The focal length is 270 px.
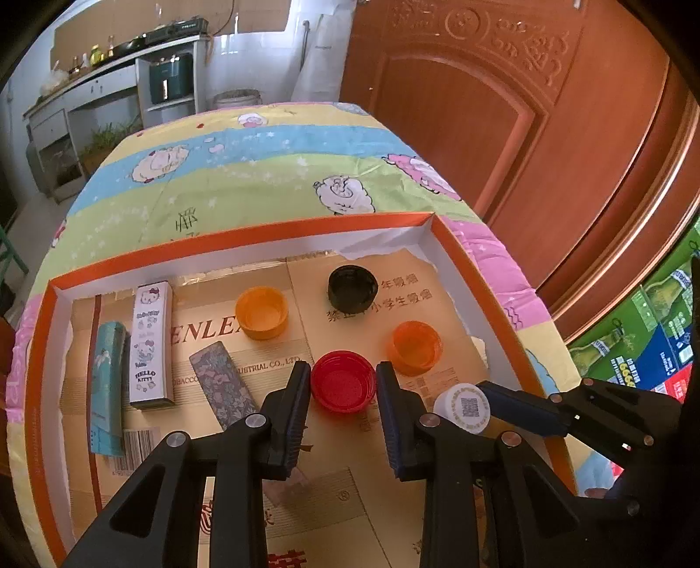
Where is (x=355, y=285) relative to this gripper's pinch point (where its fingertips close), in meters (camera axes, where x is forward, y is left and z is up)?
(0.036, -0.006, 0.043)

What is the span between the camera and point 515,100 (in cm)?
33.5

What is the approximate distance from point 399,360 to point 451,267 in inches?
3.28

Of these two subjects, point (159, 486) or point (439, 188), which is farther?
point (439, 188)

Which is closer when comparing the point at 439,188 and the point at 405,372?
the point at 405,372

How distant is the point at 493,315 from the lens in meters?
0.153

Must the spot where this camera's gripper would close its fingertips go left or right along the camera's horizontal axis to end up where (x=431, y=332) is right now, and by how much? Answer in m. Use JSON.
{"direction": "right", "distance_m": 0.051}

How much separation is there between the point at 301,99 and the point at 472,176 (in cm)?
110.4

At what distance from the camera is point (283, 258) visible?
180mm

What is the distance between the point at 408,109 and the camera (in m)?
0.572

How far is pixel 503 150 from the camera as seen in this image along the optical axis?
41.9 cm

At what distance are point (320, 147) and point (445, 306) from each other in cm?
25.1

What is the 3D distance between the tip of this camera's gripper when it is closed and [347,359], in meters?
0.007

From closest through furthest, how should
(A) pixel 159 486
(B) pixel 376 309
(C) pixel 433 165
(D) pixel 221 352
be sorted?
(A) pixel 159 486, (D) pixel 221 352, (B) pixel 376 309, (C) pixel 433 165

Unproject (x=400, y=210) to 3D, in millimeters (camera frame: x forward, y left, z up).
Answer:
(241, -52, 83)

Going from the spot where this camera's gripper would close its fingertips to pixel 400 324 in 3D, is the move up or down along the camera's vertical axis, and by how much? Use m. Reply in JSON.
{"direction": "up", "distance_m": 0.020}

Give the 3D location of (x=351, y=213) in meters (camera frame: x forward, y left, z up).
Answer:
(0.229, -0.005, 0.075)

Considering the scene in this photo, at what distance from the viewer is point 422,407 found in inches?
3.53

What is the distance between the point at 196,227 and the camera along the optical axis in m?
0.192

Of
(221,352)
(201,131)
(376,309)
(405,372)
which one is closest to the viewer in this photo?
(221,352)

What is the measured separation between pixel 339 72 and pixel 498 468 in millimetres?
1485

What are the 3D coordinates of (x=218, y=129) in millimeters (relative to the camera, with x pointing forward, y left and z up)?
(320, 195, 260)

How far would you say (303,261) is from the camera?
18.3cm

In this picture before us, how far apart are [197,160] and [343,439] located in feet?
1.070

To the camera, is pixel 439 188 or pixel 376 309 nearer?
pixel 376 309

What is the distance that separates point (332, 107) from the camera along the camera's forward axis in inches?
16.84

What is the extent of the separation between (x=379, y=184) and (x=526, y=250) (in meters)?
0.410
